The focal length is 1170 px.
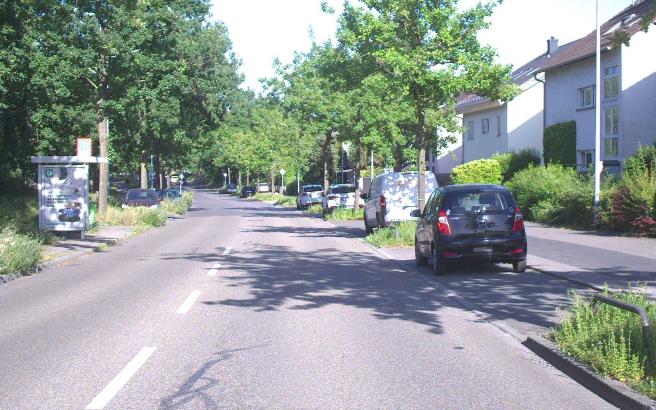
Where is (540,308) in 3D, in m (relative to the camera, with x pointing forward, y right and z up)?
(14.62, 2.68, -1.33)

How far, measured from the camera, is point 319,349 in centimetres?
1092

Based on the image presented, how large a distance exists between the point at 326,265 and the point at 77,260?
6.36 m

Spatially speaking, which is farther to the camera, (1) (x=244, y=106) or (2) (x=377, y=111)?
(1) (x=244, y=106)

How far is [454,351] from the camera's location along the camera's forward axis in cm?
1088

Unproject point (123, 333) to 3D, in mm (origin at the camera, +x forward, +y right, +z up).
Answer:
(12064, -2089, -1354)

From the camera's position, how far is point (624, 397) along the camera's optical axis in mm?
8081

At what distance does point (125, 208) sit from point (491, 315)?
37.8 metres

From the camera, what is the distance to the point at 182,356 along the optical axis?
1041cm

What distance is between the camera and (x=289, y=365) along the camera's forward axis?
32.4ft

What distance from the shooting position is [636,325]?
9748 millimetres

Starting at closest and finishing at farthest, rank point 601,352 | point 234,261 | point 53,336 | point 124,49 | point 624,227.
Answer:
point 601,352 → point 53,336 → point 234,261 → point 624,227 → point 124,49

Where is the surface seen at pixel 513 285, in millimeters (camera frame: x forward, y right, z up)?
(17875, 2866, -1278)

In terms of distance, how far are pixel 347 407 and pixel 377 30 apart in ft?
70.2

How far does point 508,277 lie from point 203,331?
8.23 metres

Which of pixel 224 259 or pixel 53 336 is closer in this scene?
pixel 53 336

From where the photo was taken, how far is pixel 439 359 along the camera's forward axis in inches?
407

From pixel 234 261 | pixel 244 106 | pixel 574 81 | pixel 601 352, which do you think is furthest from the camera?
pixel 244 106

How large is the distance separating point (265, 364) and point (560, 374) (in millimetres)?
2479

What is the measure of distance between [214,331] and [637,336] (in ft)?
15.1

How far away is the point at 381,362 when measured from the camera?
10.2m

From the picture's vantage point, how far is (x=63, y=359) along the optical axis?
404 inches

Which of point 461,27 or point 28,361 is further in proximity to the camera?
point 461,27
